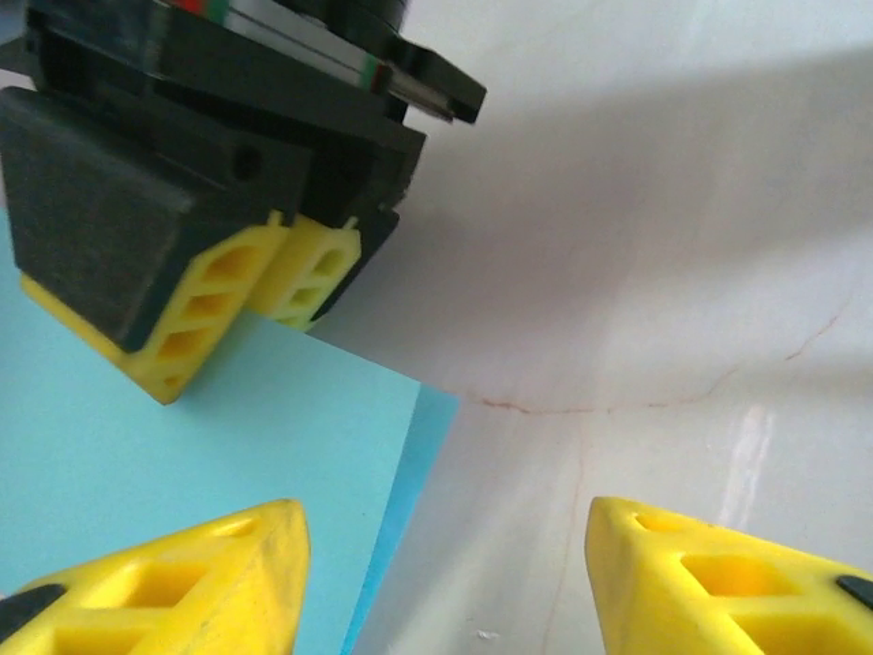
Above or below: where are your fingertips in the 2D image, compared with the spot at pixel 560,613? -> Above
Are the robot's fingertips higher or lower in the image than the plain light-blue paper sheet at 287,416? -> Lower
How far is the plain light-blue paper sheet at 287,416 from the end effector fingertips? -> Approximately 5.3 cm
